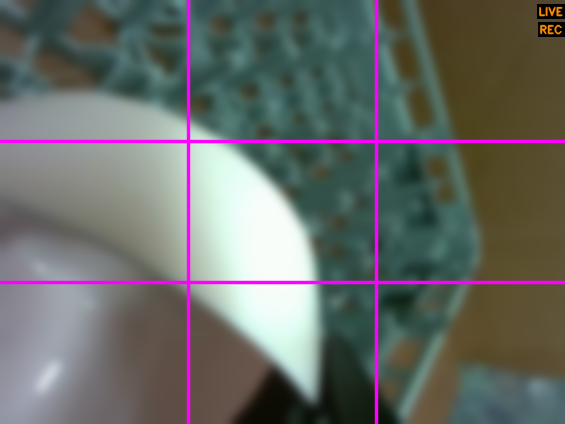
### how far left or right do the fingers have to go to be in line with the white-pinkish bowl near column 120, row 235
Left: 0.03 metres.

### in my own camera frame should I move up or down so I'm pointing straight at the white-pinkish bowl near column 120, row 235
Up.

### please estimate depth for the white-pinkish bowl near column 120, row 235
0.06 metres.

